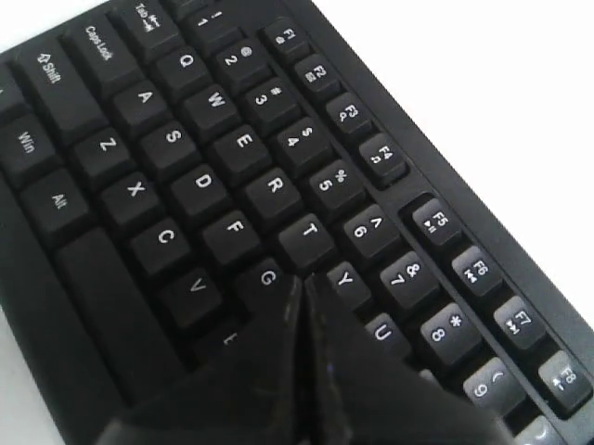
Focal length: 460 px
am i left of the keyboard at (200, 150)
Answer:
No.
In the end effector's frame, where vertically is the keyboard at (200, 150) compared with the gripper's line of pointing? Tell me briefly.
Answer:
37 millimetres up.
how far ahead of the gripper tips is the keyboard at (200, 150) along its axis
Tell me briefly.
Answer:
50 millimetres from the fingertips.
